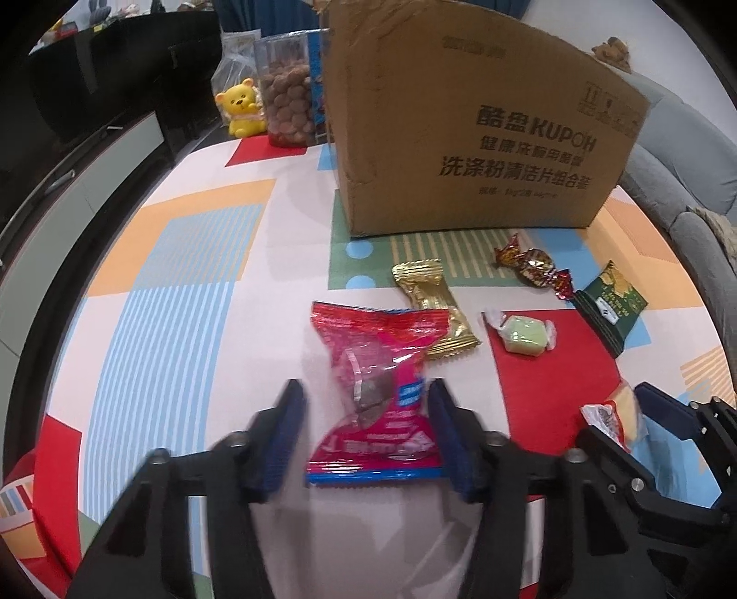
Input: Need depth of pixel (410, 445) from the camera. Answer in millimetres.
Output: 94 millimetres.
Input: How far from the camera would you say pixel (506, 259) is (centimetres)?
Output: 16.3 centimetres.
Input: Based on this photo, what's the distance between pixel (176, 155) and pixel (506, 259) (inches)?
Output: 78.7 inches.
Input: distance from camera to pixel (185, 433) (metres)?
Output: 0.111 metres.
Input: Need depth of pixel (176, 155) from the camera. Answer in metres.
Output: 1.313 metres.
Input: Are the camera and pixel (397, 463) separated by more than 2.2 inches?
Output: Yes.
